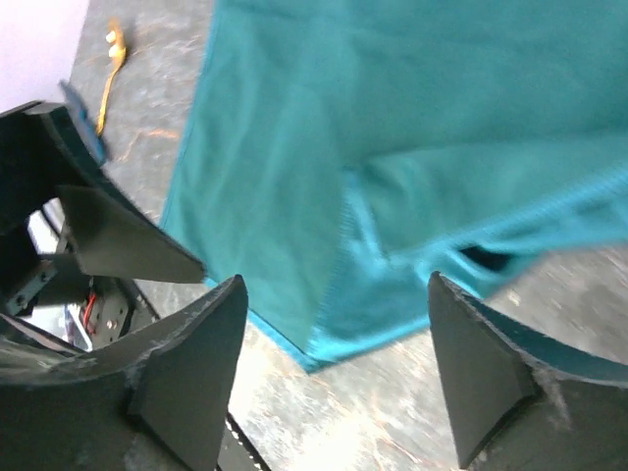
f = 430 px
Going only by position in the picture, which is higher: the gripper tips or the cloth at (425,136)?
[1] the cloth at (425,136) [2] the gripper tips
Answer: [1]
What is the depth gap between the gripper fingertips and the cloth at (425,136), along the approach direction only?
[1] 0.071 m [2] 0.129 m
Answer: [2]
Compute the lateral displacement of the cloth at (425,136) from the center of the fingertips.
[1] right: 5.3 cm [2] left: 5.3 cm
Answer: [1]
